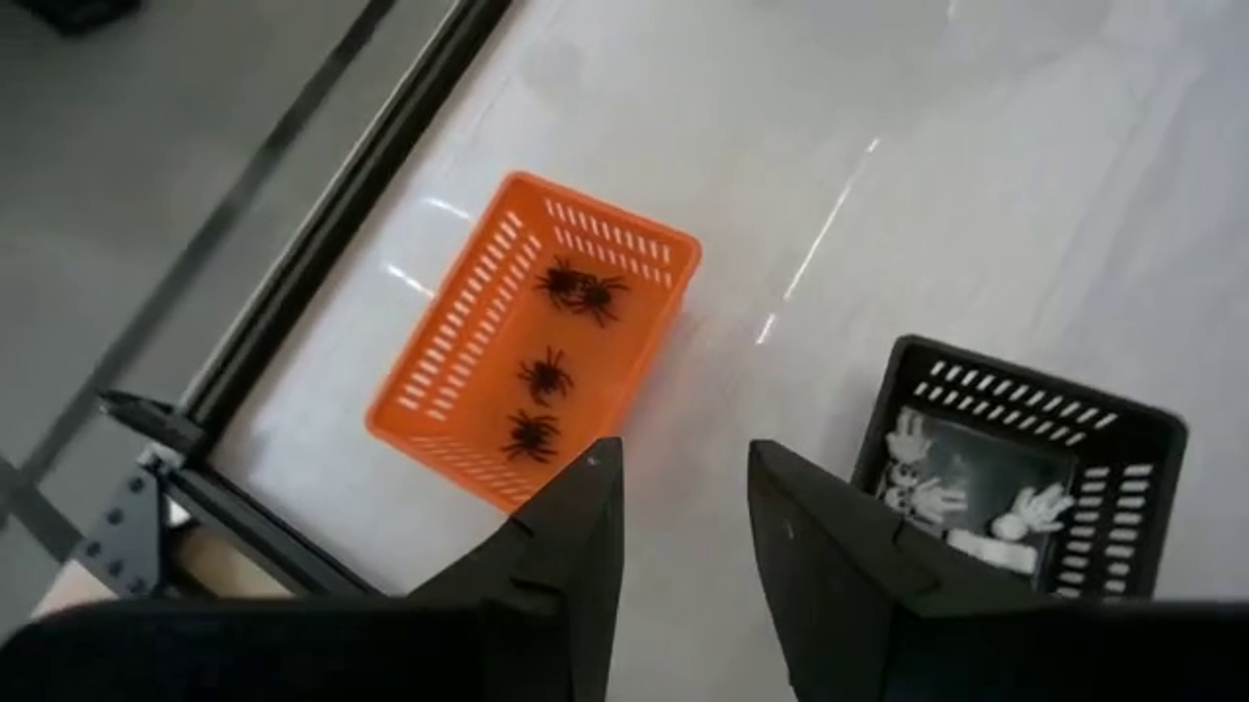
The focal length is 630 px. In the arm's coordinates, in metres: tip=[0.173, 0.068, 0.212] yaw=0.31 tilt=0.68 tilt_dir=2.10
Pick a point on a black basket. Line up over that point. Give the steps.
Black basket: at (1107, 441)
Where the gripper would land: (728, 529)
Gap right in the image ~ 0.164 m
Gap up in the image ~ 0.034 m
Image right, in the arm's axes = (cos(yaw), sin(yaw)) = (cos(0.31), sin(0.31)) = (0.952, 0.305)
Image up, in the arm's axes = (-sin(yaw), cos(yaw)) = (-0.305, 0.952)
Move = gap right * image right + gap up * image up = 0.164 * (0.952, 0.305) + 0.034 * (-0.305, 0.952) = (0.146, 0.082) m
Goal = tip + move = (0.173, 0.068) + (0.146, 0.082) = (0.319, 0.150) m
Length of the move = sqrt(0.146**2 + 0.082**2) = 0.167 m
Lined up before moving (within 0.02 m)? 0.167 >= 0.02, so no
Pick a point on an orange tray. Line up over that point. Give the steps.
Orange tray: at (453, 396)
Where the gripper would land: (728, 529)
Gap right in the image ~ -0.147 m
Gap up in the image ~ 0.071 m
Image right, in the arm's axes = (cos(yaw), sin(yaw)) = (cos(0.31), sin(0.31)) = (0.952, 0.305)
Image up, in the arm's axes = (-sin(yaw), cos(yaw)) = (-0.305, 0.952)
Move = gap right * image right + gap up * image up = -0.147 * (0.952, 0.305) + 0.071 * (-0.305, 0.952) = (-0.162, 0.023) m
Goal = tip + move = (0.173, 0.068) + (-0.162, 0.023) = (0.011, 0.091) m
Length of the move = sqrt((-0.162)**2 + 0.023**2) = 0.164 m
Lined up before moving (within 0.02 m)? 0.164 >= 0.02, so no
